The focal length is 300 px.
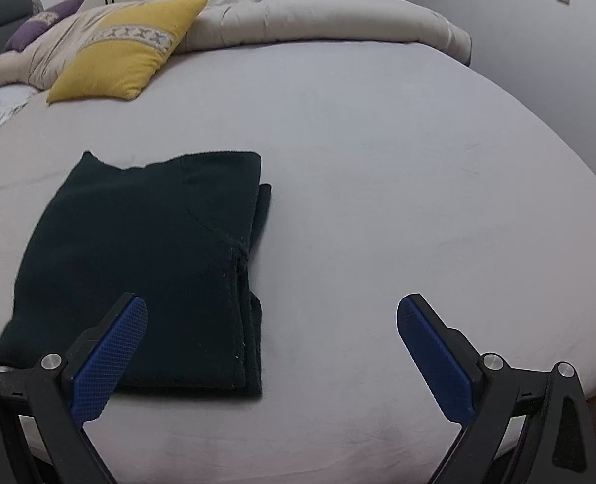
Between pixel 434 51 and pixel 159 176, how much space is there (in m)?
0.730

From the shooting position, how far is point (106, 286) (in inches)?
8.11

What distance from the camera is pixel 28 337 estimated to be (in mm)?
168

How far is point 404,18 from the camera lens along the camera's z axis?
0.607 m

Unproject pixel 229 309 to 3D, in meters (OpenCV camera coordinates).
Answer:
(-0.044, 0.044, 0.194)

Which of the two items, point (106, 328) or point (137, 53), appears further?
point (137, 53)

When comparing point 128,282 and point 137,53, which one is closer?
point 128,282

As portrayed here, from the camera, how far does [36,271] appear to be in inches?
8.36

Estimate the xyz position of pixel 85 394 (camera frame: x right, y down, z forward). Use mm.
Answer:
(-55, 43, 60)

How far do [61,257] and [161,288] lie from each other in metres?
0.124

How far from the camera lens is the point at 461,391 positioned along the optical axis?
7.3cm

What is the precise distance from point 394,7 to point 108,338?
2.940ft

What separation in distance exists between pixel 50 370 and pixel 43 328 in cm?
18.4

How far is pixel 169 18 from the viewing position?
2.114ft

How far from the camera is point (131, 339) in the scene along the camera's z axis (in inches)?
3.87

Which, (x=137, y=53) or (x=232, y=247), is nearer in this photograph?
(x=232, y=247)

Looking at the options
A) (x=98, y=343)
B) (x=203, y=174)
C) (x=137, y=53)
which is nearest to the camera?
(x=98, y=343)

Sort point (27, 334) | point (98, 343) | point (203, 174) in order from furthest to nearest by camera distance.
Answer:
1. point (203, 174)
2. point (27, 334)
3. point (98, 343)

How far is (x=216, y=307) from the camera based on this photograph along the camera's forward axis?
19.5 centimetres

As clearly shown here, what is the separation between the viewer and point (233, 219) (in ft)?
0.822

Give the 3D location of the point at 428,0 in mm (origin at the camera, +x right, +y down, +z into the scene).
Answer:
(978, -1635, 1494)

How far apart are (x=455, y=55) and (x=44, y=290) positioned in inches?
38.40

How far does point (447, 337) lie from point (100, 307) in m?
0.224
